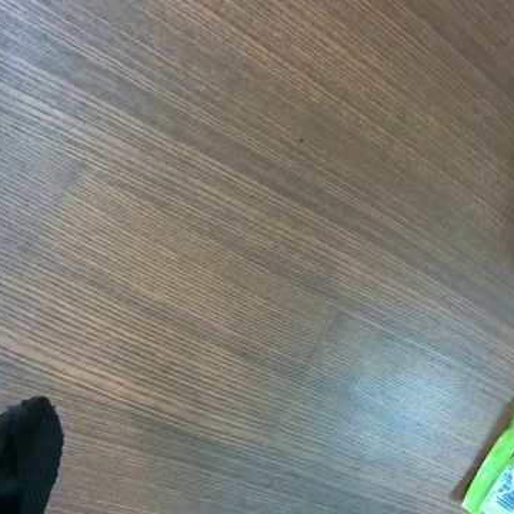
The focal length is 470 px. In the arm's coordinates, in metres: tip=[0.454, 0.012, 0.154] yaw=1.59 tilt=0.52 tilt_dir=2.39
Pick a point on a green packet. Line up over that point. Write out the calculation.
Green packet: pixel (489, 487)
Going straight down, the gripper lands at: (175, 293)
Gap right in the picture ≈ 0.220 m
Gap up in the picture ≈ -0.153 m
Picture right, in the arm's axes = (cos(yaw), sin(yaw)) = (cos(1.59), sin(1.59)) = (-0.019, 1.000)
Picture up, in the arm's axes = (-sin(yaw), cos(yaw)) = (-1.000, -0.019)
Move = gap right * picture right + gap up * picture up = 0.220 * (-0.019, 1.000) + (-0.153) * (-1.000, -0.019) = (0.149, 0.223) m
Target = tip + move = (0.454, 0.012) + (0.149, 0.223) = (0.603, 0.235) m
Length of the move = sqrt(0.149^2 + 0.223^2) = 0.268 m
Lined up to begin with (within 0.02 m)? 0.268 >= 0.02, so no
